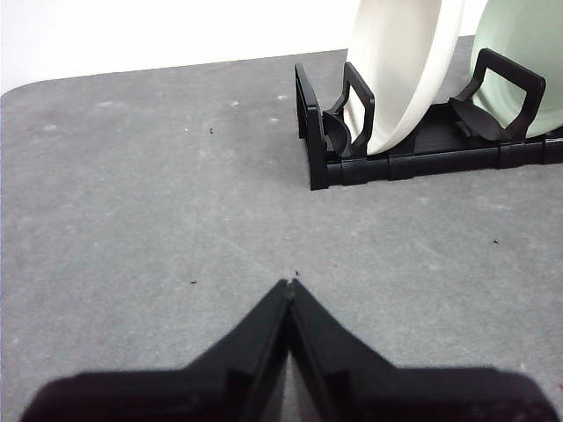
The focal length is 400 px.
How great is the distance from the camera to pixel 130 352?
240 millimetres

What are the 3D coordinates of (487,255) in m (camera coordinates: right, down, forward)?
(0.140, 0.031, 0.281)

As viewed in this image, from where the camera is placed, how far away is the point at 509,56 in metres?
0.409

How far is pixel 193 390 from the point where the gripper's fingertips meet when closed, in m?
0.071

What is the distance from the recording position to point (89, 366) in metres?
0.235

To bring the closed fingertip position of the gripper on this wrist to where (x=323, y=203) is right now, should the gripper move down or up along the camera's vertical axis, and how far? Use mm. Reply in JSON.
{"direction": "up", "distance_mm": 36}

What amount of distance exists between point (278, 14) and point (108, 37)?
0.278 meters

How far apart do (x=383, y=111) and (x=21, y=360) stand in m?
0.330

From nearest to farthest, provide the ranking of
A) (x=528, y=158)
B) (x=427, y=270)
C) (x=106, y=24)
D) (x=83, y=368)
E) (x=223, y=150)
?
1. (x=83, y=368)
2. (x=427, y=270)
3. (x=528, y=158)
4. (x=223, y=150)
5. (x=106, y=24)

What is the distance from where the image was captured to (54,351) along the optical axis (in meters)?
0.244

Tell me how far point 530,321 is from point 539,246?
0.232 ft

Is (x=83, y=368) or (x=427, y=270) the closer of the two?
(x=83, y=368)

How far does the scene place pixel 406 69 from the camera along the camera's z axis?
1.152 feet

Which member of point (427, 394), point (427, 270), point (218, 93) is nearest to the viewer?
point (427, 394)

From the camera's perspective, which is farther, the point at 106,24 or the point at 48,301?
the point at 106,24

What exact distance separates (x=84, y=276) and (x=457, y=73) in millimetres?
526

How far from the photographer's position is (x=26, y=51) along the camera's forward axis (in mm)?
650

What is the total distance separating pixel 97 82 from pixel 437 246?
0.593 meters

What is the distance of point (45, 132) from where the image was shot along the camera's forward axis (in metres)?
0.502

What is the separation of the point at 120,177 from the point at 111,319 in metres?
0.184

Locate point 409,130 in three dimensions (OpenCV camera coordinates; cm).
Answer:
(9.4, -6.2, 30.9)

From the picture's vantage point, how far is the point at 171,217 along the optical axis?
34.3cm

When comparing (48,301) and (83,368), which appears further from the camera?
(48,301)

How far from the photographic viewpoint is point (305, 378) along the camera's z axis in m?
0.093

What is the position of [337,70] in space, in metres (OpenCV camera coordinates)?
(0.075, -0.215, 0.611)

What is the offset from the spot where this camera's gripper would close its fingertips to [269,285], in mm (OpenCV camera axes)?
(-14, 21, 150)

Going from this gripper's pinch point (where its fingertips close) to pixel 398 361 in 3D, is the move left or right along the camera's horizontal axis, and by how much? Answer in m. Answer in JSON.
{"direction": "right", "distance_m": 0.060}
